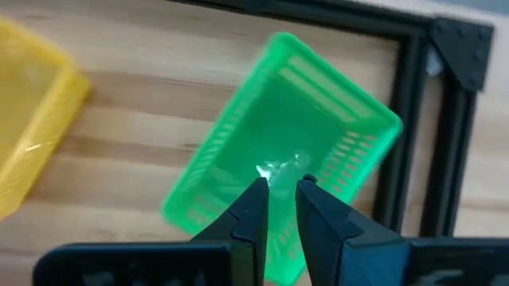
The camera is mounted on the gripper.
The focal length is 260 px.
The green basket at (x=303, y=125) — how far ahead of the fingertips along the approach axis? Use cm. 12.6
Check whether the black bar at (x=458, y=100) lies right of the TCP. Answer yes or no. yes
aim check on the green basket at (x=303, y=125), tolerance 1.6 cm
Answer yes or no. no
How far is it, along the gripper's heading, from the fingertips to the black bar at (x=458, y=100)? Use cm. 13.6
